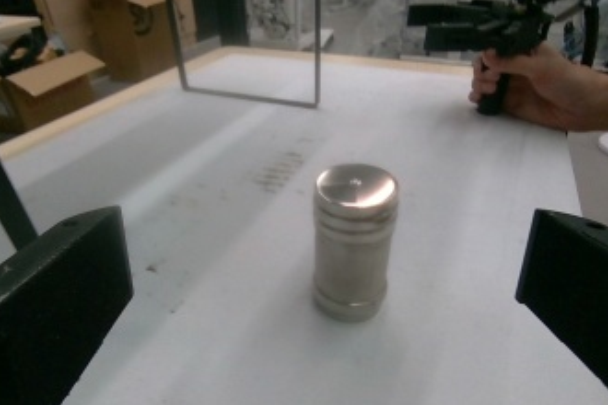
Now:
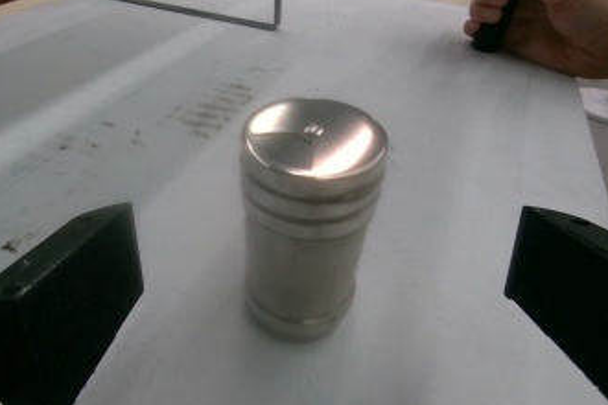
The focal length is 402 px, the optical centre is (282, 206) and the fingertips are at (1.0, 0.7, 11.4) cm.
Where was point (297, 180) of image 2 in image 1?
[347, 208]
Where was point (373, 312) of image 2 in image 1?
[400, 304]
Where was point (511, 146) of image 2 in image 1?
[507, 188]
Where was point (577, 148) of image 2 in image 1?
[562, 187]
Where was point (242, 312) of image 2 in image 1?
[310, 303]
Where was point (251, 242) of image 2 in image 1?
[319, 250]
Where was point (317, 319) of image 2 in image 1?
[361, 302]
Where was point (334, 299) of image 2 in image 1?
[372, 288]
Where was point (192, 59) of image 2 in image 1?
[254, 135]
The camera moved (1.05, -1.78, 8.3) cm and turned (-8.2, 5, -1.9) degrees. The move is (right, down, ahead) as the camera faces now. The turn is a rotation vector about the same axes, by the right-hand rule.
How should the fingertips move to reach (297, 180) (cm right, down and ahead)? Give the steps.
Same point in image 1: (347, 208)
Lens distortion: small
Without the rotation = (347, 208) rotated by (8.2, -5, 1.9) degrees = (313, 152)
Shift in y = 152 − 180 = -28 px
Pixels from centre = 152 − 206 = -54 px
Depth = (focal length × move down − pixels from centre × move ahead) / shift = (402 × (-1.78) − (-54) × 8.3) / (-28) = (-715.56 − (-448.2)) / (-28) = -267.36 / (-28) = 9.5 cm
Right of the camera = (x − centre x) × depth / focal length = (297 − 282) × 9.5 / 402 = 0.4 cm
Down from the camera = (y − centre y) × depth / focal length = (180 − 206) × 9.5 / 402 = -0.6 cm
Offset = (right, down, depth) − fingertips = (0.4, -0.6, 9.5) − (1.0, 0.7, 11.4) = (-0.6, -1.3, -1.9) cm
Would closing now pinch that exact spot? no
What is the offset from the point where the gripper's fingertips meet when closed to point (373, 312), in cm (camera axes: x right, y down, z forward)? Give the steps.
Same point in image 1: (400, 304)
Lens distortion: small
Without the rotation = (400, 304) rotated by (8.2, -5, 1.9) degrees = (358, 246)
Shift in y = 246 − 312 = -66 px
Pixels from centre = 246 − 206 = 40 px
Depth = (focal length × move down − pixels from centre × move ahead) / shift = (402 × (-1.78) − 40 × 8.3) / (-66) = (-715.56 − 332) / (-66) = -1047.56 / (-66) = 15.9 cm
Right of the camera = (x − centre x) × depth / focal length = (373 − 282) × 15.9 / 402 = 3.6 cm
Down from the camera = (y − centre y) × depth / focal length = (312 − 206) × 15.9 / 402 = 4.2 cm
Offset = (right, down, depth) − fingertips = (3.6, 4.2, 15.9) − (1.0, 0.7, 11.4) = (2.6, 3.5, 4.5) cm
Would closing now pinch that exact spot? no
